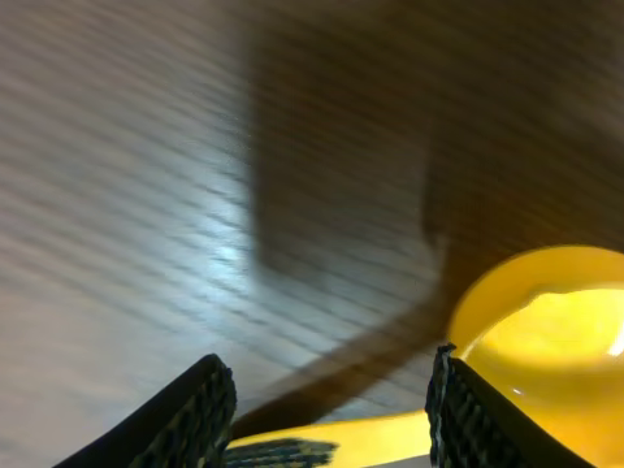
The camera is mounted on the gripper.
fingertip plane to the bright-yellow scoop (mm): 22
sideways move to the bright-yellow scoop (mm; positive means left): -76
